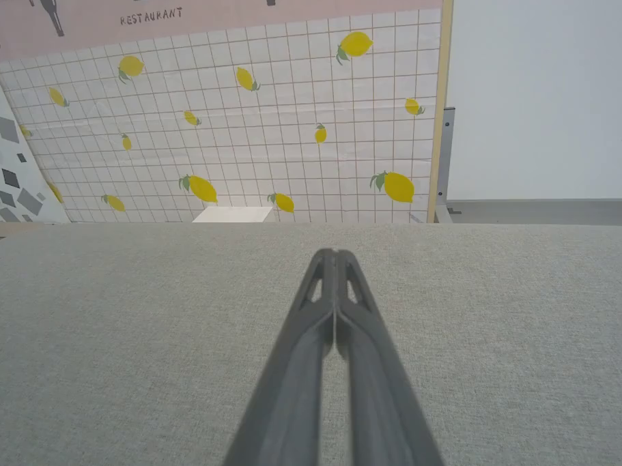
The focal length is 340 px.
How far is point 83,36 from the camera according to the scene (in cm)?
86.8

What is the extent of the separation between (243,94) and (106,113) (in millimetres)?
429

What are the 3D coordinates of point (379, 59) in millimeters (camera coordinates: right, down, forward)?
(159, -397, 758)

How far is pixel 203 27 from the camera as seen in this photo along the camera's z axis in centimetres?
80.2

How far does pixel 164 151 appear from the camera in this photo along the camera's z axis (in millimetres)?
1004

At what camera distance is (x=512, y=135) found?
0.934m

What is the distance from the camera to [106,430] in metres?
0.226

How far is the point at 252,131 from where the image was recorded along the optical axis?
91.3 cm

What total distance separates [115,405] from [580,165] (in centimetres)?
119.4

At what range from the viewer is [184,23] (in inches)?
31.70

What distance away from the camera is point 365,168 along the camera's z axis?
89.5 centimetres

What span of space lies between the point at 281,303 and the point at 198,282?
100 millimetres

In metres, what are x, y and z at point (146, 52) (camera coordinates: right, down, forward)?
(-0.421, -0.463, 0.860)

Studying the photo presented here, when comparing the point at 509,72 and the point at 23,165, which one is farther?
the point at 23,165

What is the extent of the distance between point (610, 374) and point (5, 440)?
0.413 metres

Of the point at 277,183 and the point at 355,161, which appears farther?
the point at 277,183

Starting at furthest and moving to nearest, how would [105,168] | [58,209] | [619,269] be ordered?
[58,209] → [105,168] → [619,269]
